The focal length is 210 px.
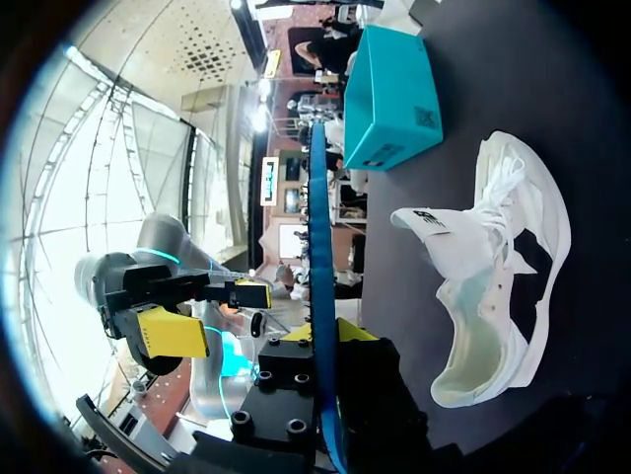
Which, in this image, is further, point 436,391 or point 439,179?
point 439,179

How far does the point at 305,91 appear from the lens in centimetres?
494.1

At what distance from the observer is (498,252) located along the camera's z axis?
12.2 cm

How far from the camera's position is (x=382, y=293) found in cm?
68.1

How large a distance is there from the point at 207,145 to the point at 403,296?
6590 mm

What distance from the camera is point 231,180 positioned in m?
5.782

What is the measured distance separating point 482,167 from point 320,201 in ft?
0.648

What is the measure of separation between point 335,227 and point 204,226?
4.781 meters

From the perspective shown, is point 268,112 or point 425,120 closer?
point 425,120

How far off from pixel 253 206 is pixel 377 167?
6.703m

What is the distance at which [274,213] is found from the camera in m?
6.493

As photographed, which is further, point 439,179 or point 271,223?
point 271,223

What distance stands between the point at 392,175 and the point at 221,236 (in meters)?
6.744

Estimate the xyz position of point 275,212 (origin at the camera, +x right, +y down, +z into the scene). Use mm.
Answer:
(-1743, -970, 6474)

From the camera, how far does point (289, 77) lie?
182.11 inches

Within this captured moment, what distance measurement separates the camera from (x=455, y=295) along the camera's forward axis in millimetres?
166

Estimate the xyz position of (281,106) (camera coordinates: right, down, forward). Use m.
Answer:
(-1.470, -4.156, 5.210)

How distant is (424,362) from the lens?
1.178ft

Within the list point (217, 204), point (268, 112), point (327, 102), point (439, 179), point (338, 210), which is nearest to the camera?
point (439, 179)

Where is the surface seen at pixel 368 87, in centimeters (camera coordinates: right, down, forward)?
(12.8, -51.8, 54.3)

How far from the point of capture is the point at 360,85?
0.536m

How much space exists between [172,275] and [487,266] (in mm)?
281

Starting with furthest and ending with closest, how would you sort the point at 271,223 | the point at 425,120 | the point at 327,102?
the point at 271,223, the point at 327,102, the point at 425,120
